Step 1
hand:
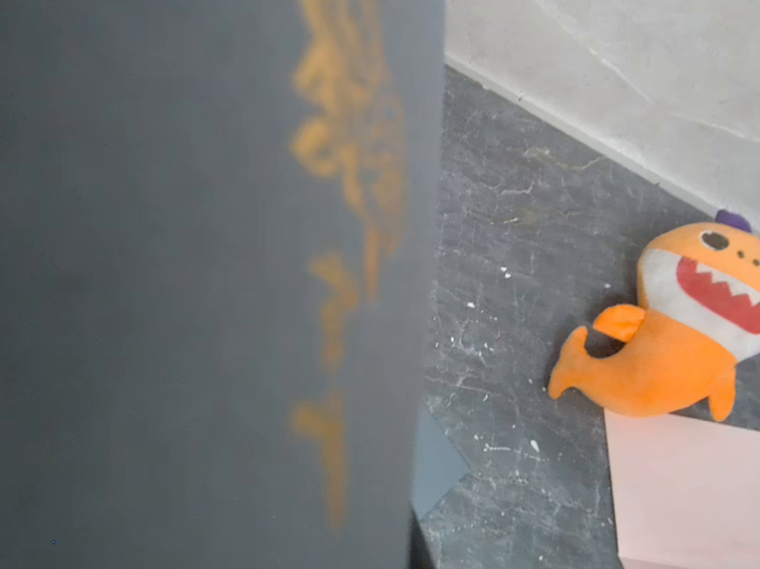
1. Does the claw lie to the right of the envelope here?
No.
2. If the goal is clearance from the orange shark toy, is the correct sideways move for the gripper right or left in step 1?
Left.
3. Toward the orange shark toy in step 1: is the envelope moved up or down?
Up.
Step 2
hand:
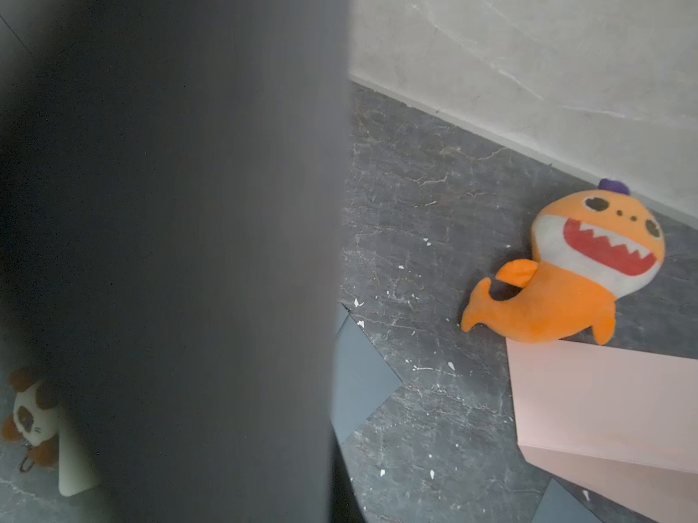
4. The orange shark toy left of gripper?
No.
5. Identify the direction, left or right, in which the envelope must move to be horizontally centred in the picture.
Left.
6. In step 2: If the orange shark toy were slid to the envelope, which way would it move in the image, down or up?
Down.
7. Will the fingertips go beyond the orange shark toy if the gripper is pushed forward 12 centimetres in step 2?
No.
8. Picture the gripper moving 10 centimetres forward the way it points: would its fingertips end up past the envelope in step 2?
No.
